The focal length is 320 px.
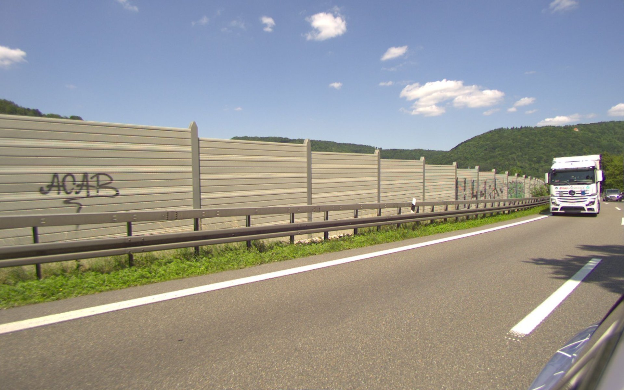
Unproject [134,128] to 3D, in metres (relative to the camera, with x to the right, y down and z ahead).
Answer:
(-4.03, -1.40, 7.49)

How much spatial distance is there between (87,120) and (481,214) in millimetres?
19246

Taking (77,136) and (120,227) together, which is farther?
(120,227)

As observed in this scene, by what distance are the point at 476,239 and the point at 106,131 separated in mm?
10844

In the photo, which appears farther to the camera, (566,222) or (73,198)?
(566,222)

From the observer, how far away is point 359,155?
1290cm

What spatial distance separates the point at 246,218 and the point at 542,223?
1444 centimetres

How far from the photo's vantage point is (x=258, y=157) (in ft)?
32.0

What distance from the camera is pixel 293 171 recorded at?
1066cm

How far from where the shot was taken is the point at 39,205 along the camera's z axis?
643cm

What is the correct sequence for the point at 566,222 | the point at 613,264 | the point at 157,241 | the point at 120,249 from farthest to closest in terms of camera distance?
the point at 566,222 > the point at 613,264 > the point at 157,241 > the point at 120,249

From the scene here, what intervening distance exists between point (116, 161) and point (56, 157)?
108 centimetres

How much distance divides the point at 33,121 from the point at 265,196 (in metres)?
5.64

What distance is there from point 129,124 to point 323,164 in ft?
20.4

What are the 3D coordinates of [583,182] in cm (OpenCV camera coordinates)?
(1778, -55, 2079)

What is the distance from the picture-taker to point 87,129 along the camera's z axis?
271 inches

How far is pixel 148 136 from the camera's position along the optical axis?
7.70 m

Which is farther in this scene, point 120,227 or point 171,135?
point 171,135

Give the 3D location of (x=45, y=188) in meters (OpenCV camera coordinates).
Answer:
(-5.28, -0.06, 6.50)

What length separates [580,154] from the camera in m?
23.0

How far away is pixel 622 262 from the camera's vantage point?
6.81 m

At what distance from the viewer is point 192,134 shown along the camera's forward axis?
27.4ft

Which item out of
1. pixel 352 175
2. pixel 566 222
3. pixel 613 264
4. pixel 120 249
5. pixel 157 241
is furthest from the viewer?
pixel 566 222
